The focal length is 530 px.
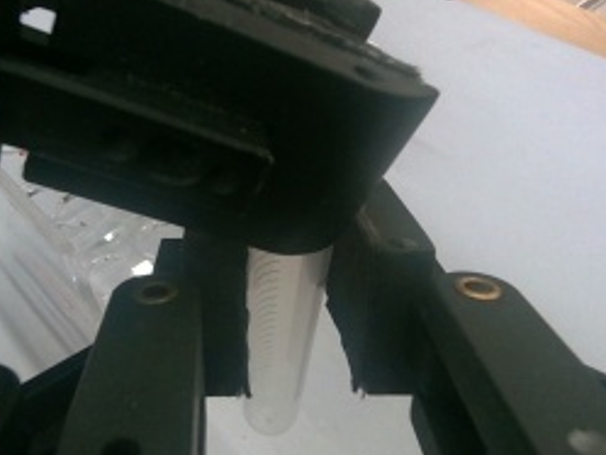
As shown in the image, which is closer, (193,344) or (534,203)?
(193,344)

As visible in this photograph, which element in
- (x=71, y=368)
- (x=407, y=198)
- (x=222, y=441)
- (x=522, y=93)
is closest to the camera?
(x=71, y=368)

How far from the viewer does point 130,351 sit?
0.060 m

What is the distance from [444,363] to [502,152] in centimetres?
24.8

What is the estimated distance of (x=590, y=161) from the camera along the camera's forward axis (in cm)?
29.9

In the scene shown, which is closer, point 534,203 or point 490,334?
point 490,334

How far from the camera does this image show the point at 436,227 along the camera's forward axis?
0.260 meters

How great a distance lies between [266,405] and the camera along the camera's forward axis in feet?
0.386

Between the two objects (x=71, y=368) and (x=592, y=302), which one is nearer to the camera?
(x=71, y=368)

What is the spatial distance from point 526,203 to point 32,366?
0.785ft

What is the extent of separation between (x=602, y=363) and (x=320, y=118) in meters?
0.200

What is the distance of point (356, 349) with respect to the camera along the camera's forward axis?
0.277ft

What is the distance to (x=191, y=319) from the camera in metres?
0.067

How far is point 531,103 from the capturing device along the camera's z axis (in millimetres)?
330

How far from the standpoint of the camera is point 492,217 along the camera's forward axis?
268mm

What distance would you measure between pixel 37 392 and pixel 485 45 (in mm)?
371

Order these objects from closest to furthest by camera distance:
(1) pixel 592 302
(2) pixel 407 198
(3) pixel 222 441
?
(3) pixel 222 441
(1) pixel 592 302
(2) pixel 407 198

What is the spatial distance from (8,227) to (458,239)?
213mm

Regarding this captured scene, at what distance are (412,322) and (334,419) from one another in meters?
0.129

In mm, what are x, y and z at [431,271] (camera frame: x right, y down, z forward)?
(18, 6, 79)

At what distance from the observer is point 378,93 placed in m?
0.072

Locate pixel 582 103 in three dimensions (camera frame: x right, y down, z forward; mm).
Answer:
(166, -75, 333)

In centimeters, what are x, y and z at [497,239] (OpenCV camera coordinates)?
(9.0, 0.5, 25.9)
